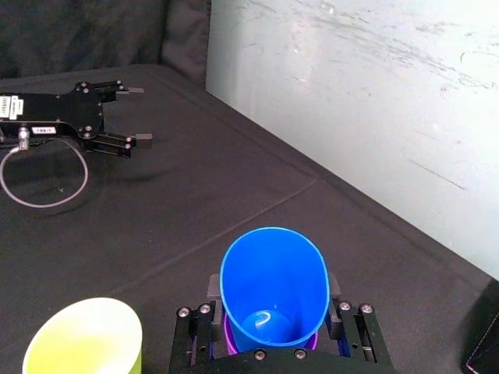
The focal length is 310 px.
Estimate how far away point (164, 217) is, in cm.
38.4
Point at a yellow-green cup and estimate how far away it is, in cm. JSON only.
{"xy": [86, 343], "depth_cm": 21.1}
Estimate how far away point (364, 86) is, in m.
0.693
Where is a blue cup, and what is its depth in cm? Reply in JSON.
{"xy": [273, 289], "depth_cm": 19.5}
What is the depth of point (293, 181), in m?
0.476
